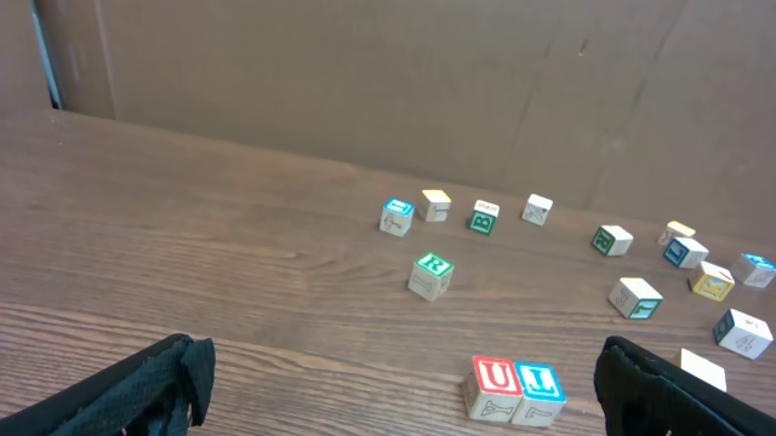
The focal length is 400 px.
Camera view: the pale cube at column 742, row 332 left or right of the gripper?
right
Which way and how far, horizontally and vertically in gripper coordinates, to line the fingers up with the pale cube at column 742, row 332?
right 339 millimeters, down 190 millimeters
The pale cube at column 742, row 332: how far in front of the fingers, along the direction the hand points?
218 millimeters
